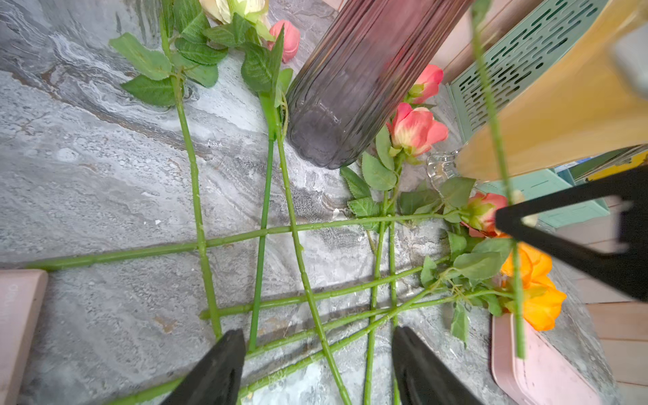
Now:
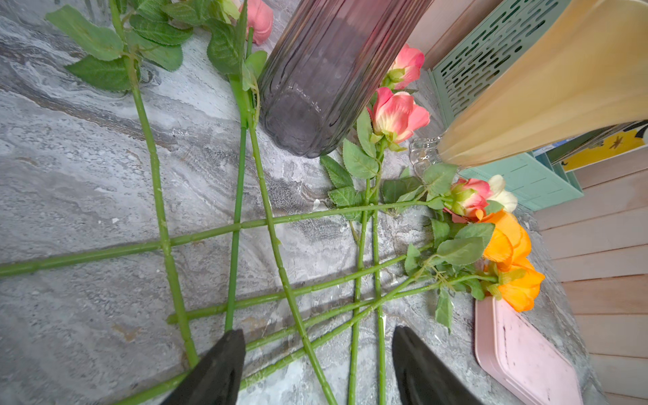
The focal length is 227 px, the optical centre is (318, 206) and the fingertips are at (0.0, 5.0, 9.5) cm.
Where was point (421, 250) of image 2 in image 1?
[437, 262]
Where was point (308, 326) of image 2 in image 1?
[327, 330]
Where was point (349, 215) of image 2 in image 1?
[367, 225]
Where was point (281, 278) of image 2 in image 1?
[303, 283]
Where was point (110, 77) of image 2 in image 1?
[158, 94]
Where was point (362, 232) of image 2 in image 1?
[379, 242]
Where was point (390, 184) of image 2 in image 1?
[407, 196]
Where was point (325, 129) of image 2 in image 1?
[347, 143]
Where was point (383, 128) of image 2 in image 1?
[402, 142]
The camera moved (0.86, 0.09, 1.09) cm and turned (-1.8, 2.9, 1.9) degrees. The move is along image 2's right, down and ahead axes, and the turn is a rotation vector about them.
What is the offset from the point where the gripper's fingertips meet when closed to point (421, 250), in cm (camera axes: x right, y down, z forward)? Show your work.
Match in image 1: (437, 262)
Lens distortion: small
With the camera's turn undone = (437, 262) rotated by (1.8, -2.9, -1.9) degrees = (424, 250)
Shift in x = 424 − 421 = 3 px, too small to triangulate
Depth by eye ≈ 27.5 cm
Right of the camera ≈ 12.5 cm
Down from the camera ≈ 4.9 cm
Offset = (right, down, depth) − fingertips = (12.5, 4.9, 27.5) − (0.0, 5.0, 9.5) = (12.5, -0.1, 18.0) cm
If I closed now, would that point be between the fingertips? no
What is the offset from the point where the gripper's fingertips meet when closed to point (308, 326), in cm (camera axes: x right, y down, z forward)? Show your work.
Match in image 1: (327, 330)
Lens distortion: small
With the camera's turn undone = (327, 330) rotated by (1.8, -2.9, -1.9) degrees = (319, 321)
Shift in x = 319 − 308 = 11 px
Pixels from centre = 319 − 318 = 1 px
Depth = (focal length × move right − pixels from centre × move ahead) ÷ shift = (227 × 0.86 − 1 × 1.09) ÷ 11 = (195.22 − 1.09) ÷ 11 = 194.13 ÷ 11 = 17.6 cm
Right of the camera ≈ -0.7 cm
Down from the camera ≈ 8.6 cm
Offset = (right, down, depth) − fingertips = (-0.7, 8.6, 17.6) − (0.0, 5.0, 9.5) = (-0.7, 3.6, 8.1) cm
If I closed now, would that point be between the fingertips? no
